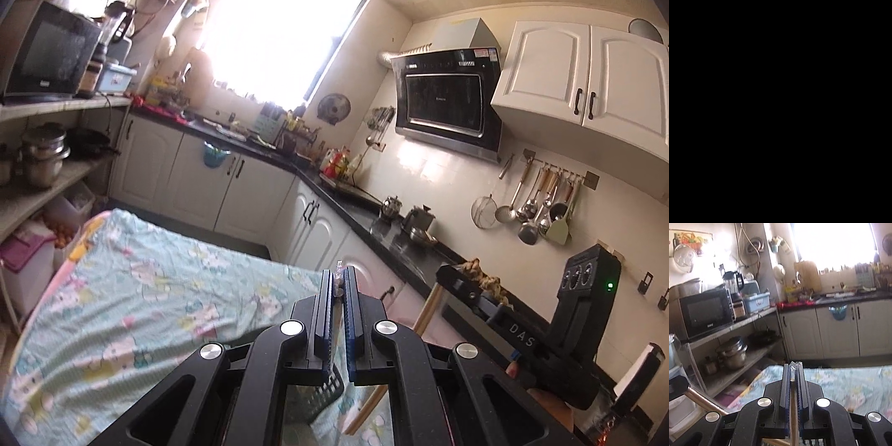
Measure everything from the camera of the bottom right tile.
The spot at <867, 294> has a depth from the camera of 1.5 m.
Of the spot at <773, 287> and the pale stick located at <705, 402>, the more distant from the viewpoint is the spot at <773, 287>.
From the camera's viewpoint, the farther of the spot at <777, 333> and the spot at <724, 354> is the spot at <777, 333>.
In terms of distance to the camera, between the spot at <807, 285> and the spot at <865, 378> the larger belongs to the spot at <807, 285>.
The Euclidean distance from the spot at <773, 287> to the pale stick located at <705, 402> measures 2.0 m.
